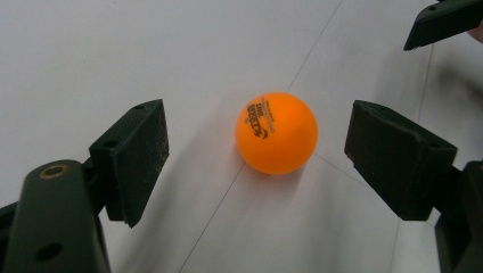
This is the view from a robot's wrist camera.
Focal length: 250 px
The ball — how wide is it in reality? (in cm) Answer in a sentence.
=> Width-wise, the ball comes in at 3.8 cm.
